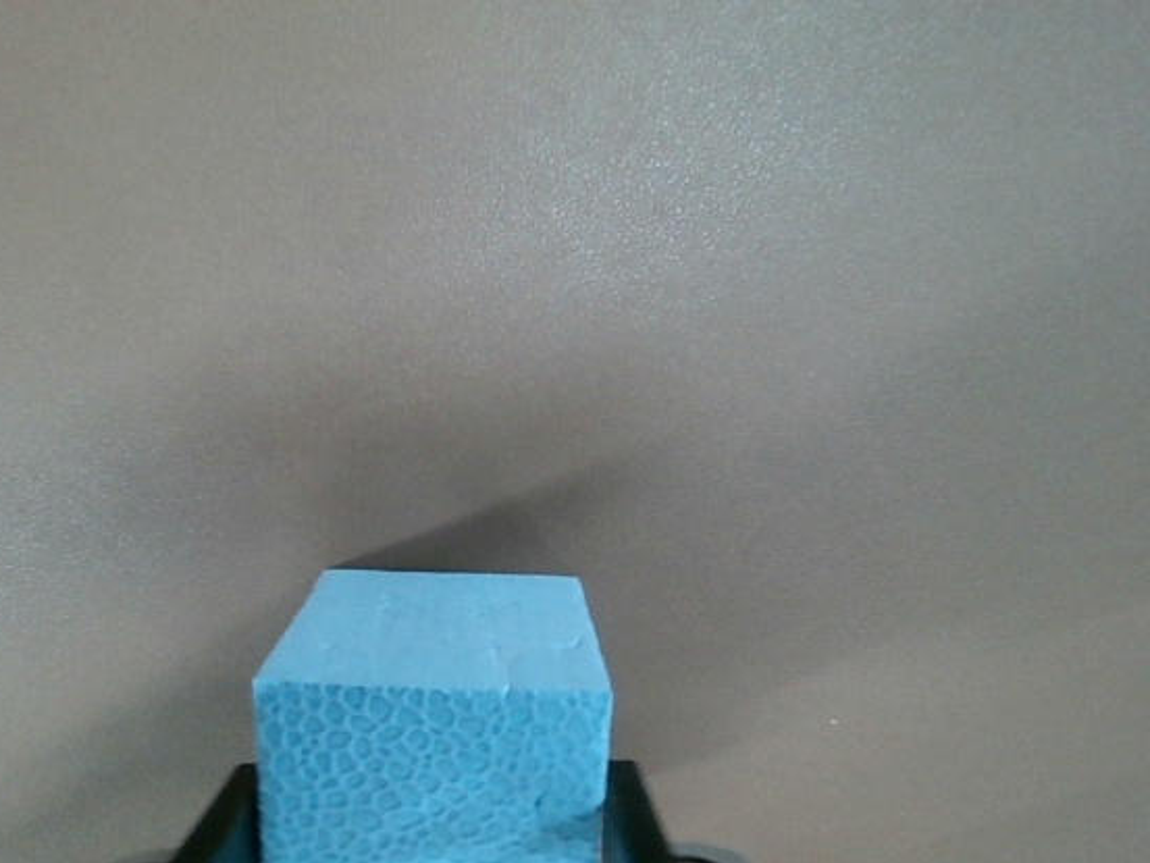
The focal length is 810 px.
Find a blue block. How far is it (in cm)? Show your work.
Location: (435, 708)
Opposite edges: (260, 776), (603, 786)
Apparent size = sqrt((603 - 260)^2 + (786 - 776)^2) = 343 px
Real size: about 5.6 cm
Depth = focal length * real size / apparent size = 810 * 5.6 / 343 = 13.2 cm
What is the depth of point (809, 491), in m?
0.183
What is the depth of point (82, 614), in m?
0.194
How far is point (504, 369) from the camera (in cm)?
17.9
